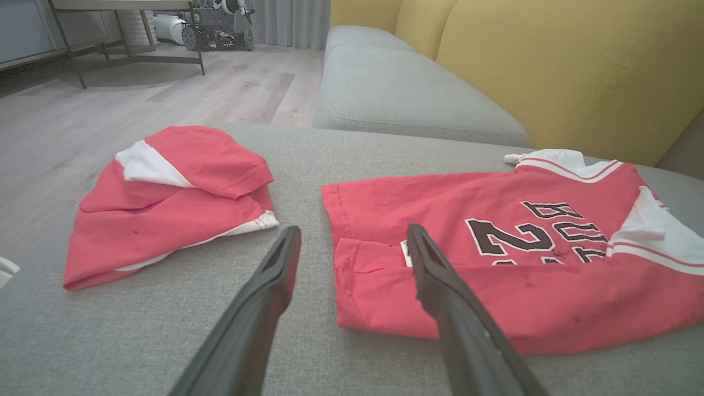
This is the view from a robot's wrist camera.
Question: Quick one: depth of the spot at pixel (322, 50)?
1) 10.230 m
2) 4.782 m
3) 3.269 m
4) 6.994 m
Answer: 3

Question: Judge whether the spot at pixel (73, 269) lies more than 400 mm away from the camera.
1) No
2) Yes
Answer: 1

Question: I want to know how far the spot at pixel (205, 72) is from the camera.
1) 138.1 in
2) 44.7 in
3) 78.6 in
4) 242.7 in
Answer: 3

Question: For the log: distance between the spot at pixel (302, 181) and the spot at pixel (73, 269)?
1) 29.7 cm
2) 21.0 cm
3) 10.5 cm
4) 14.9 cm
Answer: 2

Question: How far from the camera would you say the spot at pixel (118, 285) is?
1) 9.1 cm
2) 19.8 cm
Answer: 2

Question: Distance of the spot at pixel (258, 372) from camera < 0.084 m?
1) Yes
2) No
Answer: 1

